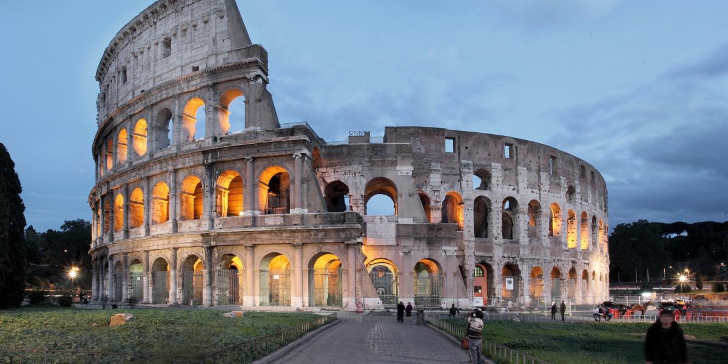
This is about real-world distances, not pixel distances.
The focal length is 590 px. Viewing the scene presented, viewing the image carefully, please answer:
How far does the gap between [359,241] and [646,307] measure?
19724mm

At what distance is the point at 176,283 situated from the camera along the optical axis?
31.4 meters

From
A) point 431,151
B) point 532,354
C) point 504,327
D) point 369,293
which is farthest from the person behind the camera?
point 431,151

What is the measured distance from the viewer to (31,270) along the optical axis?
218ft

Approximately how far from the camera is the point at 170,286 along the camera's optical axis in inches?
1251

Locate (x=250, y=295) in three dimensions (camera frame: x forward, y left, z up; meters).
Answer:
(28.98, 5.54, -5.54)

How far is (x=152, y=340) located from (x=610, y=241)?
75.8m

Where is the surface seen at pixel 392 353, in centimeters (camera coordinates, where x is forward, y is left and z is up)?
(1405, -67, -407)

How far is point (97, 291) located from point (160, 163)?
40.8 feet

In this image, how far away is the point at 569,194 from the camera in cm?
4306

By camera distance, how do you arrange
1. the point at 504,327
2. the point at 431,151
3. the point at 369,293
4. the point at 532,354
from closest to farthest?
the point at 532,354, the point at 504,327, the point at 369,293, the point at 431,151

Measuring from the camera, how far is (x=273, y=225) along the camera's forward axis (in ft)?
95.3

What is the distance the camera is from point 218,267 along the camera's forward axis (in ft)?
98.9

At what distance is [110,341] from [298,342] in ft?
15.1

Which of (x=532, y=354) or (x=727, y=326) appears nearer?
(x=532, y=354)

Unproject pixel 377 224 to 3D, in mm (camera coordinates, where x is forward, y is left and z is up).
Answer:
(32969, -727, -2383)

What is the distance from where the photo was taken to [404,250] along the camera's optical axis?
32750mm

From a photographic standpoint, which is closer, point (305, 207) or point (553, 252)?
point (305, 207)

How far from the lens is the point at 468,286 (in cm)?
3491

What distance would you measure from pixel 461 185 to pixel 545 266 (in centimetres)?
847

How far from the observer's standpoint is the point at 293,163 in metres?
29.5

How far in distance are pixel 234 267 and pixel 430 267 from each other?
38.9 feet

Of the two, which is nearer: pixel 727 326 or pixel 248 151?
pixel 727 326
